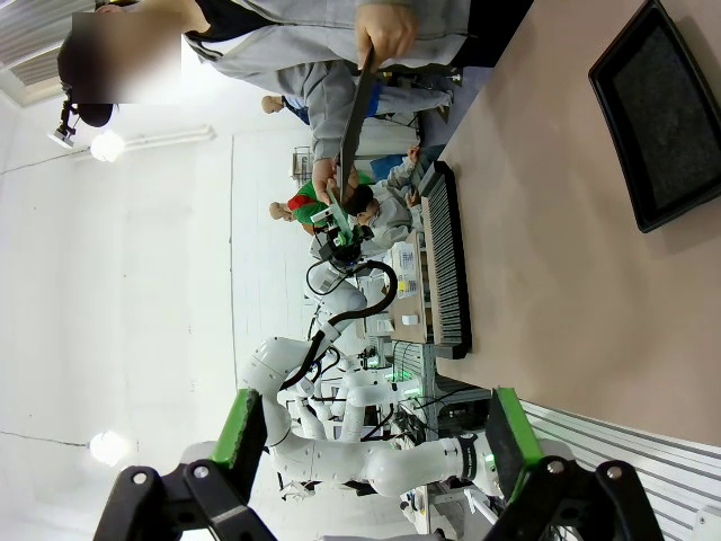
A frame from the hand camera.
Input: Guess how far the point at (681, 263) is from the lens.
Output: 0.297 m, roughly.
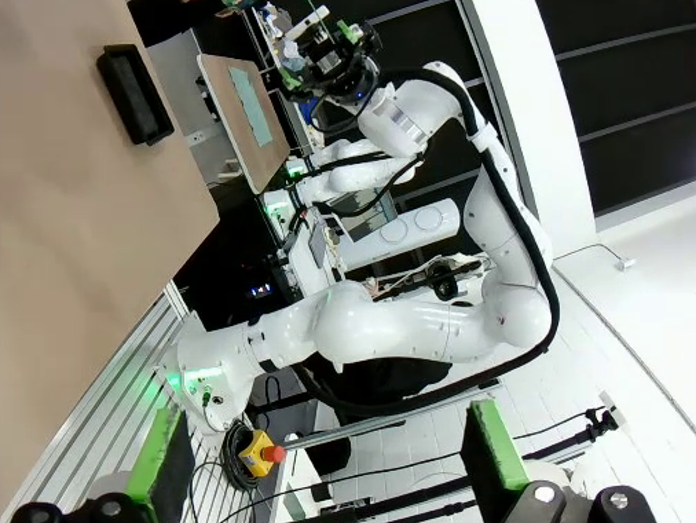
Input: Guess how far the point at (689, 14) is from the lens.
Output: 4.077 m, roughly.
